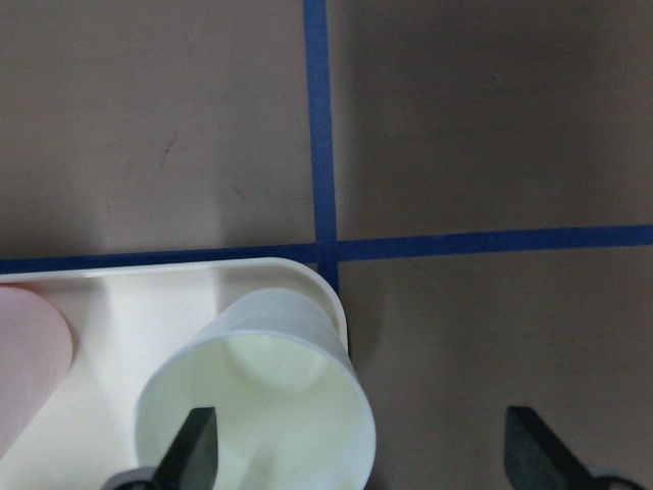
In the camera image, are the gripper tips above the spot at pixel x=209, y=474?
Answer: yep
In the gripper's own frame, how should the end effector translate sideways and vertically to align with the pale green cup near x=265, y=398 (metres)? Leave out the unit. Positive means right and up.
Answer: (-0.044, -0.025)
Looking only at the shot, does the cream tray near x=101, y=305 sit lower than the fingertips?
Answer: nope
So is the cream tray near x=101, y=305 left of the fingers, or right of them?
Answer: left
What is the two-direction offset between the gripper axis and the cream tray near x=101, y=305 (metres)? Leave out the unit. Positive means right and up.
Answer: (-0.121, 0.022)
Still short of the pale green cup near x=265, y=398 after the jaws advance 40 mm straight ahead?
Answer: yep
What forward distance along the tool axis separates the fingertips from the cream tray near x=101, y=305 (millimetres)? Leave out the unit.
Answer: 67
